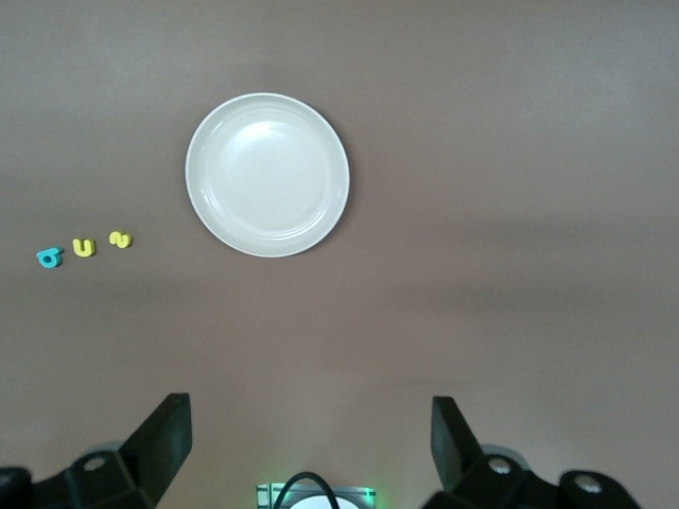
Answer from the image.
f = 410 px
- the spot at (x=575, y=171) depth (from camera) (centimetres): 51.2
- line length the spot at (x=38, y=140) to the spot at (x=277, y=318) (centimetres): 38.2
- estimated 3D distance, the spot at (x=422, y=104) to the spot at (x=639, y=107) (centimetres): 26.0
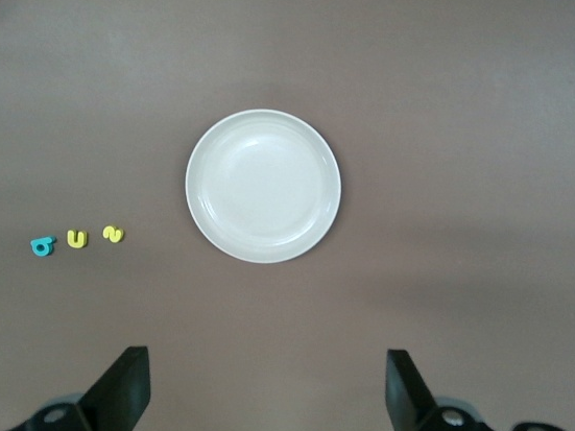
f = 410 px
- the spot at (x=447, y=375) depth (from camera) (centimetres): 58.1
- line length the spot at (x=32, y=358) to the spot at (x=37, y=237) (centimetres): 19.3
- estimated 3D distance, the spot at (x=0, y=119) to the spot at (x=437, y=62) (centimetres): 57.9
